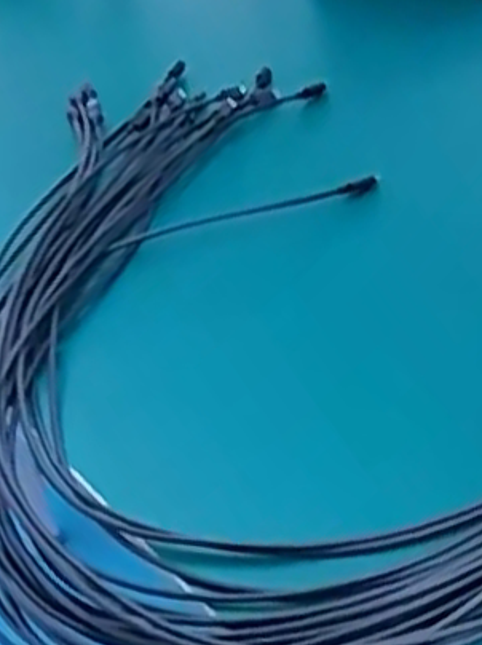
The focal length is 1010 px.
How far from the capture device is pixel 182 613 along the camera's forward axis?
42.2cm

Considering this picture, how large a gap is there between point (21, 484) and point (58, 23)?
0.830 m

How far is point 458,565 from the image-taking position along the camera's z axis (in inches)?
15.98

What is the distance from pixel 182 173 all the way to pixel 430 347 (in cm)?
21.5

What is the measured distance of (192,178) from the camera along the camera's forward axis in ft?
2.367

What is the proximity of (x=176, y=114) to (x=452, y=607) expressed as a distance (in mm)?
491

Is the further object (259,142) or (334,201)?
(259,142)

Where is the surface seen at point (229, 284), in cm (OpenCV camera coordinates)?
(-0.6, -2.1, 60.9)

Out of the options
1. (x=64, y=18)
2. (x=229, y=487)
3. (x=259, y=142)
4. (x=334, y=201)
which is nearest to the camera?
(x=229, y=487)

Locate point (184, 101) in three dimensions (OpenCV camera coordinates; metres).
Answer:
(-0.041, -0.166, 0.802)

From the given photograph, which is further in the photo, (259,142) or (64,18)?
(64,18)

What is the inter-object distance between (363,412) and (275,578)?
0.213 metres

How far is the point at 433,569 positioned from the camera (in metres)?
0.407

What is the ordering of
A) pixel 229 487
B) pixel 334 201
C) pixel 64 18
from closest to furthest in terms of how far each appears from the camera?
pixel 229 487, pixel 334 201, pixel 64 18

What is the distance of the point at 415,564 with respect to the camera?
16.23 inches

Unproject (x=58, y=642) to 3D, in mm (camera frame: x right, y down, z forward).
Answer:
(-78, 137, 435)

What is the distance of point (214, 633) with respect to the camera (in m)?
0.410

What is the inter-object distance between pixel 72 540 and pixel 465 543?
17.8 cm

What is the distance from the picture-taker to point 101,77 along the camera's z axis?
51.98 inches

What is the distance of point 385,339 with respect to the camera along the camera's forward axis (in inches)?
24.89

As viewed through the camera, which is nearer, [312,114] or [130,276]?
[130,276]

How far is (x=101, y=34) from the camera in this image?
126.2cm

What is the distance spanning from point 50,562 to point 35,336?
149 millimetres
